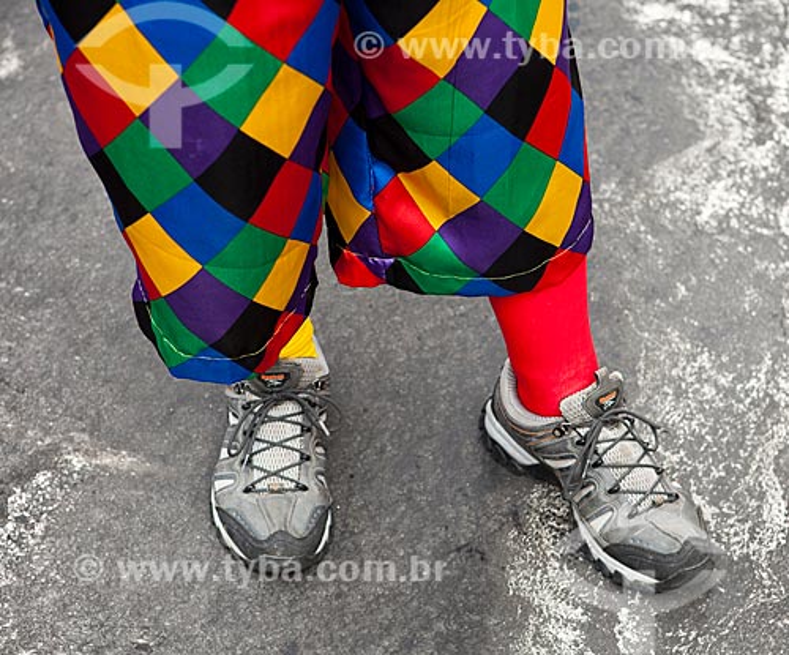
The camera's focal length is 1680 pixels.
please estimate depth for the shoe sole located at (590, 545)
5 feet
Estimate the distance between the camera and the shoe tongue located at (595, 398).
5 feet
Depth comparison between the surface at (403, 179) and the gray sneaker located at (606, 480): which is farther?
The gray sneaker located at (606, 480)
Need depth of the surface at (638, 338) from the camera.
6 feet
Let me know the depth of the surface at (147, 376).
5 feet
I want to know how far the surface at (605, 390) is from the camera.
5 feet
